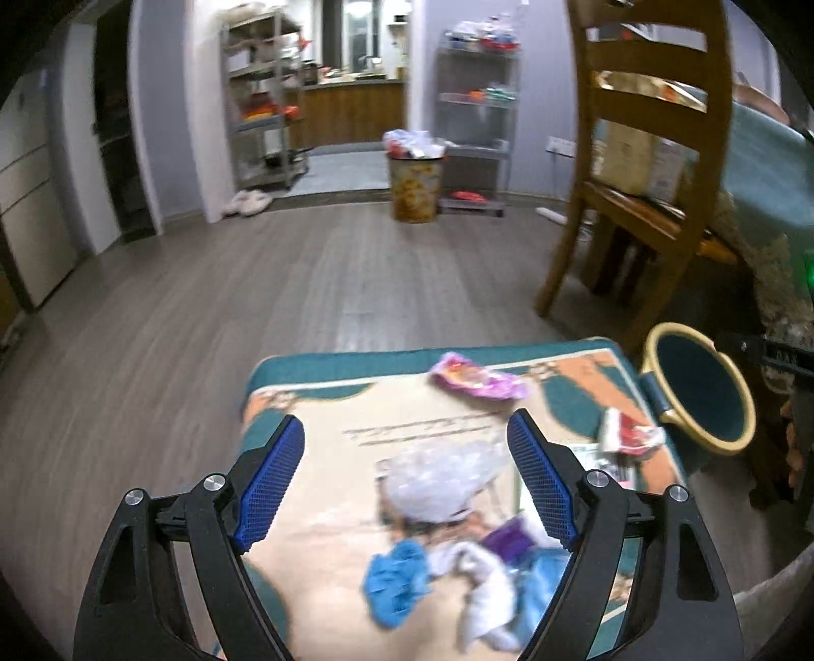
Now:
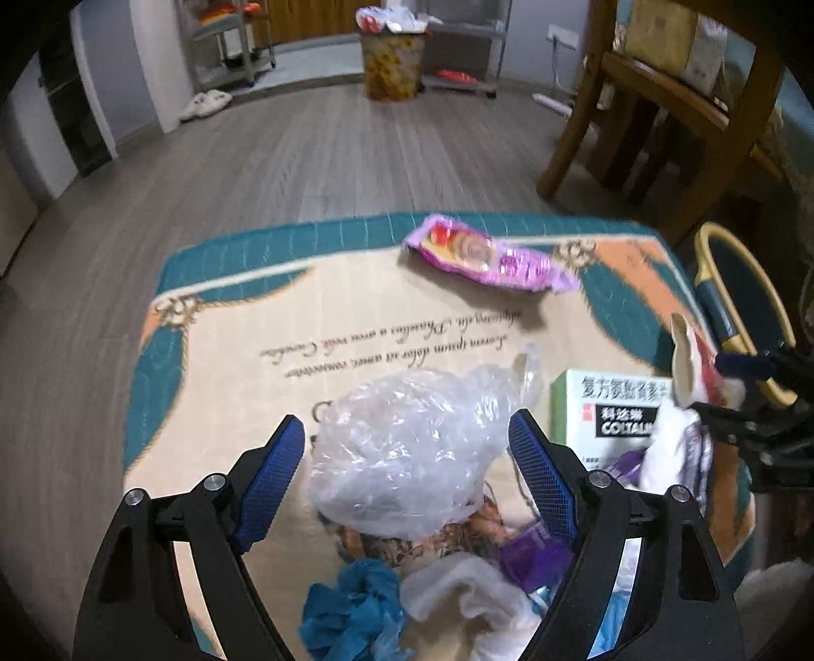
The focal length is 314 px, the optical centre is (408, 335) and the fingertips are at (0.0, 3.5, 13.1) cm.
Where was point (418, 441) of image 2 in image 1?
[440, 473]
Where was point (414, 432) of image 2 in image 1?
[438, 469]
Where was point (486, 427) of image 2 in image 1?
[474, 471]
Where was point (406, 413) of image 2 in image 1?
[432, 460]
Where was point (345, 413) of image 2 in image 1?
[398, 464]
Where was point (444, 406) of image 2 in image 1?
[453, 457]
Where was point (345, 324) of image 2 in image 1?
[395, 418]
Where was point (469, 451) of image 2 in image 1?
[468, 479]
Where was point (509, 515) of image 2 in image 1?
[489, 522]
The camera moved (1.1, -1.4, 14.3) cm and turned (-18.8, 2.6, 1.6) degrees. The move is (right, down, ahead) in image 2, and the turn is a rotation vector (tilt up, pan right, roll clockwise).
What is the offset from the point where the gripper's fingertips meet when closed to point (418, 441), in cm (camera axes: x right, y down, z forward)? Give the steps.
Same point in image 1: (440, 473)
Lens distortion: too large to triangulate
Estimated depth ≈ 13.9 cm
Right of the camera ≈ 0.5 cm
Down from the camera ≈ 4.9 cm
Offset = (right, down, depth) - fingertips = (0.5, 4.9, 13.9) - (0.0, 3.5, 13.1) = (0.5, 1.4, 0.8) cm
Between the fingers? maybe
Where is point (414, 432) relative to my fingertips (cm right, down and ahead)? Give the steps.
Same point in image 1: (438, 469)
Lens distortion: too large to triangulate
Estimated depth ≈ 14.1 cm
Right of the camera = (x - centre x) × depth / focal length = (414 - 408) × 14.1 / 314 = 0.3 cm
Down from the camera = (y - centre y) × depth / focal length = (432 - 335) × 14.1 / 314 = 4.4 cm
Offset = (right, down, depth) - fingertips = (0.3, 4.4, 14.1) - (0.0, 3.5, 13.1) = (0.3, 0.9, 1.0) cm
Between the fingers? maybe
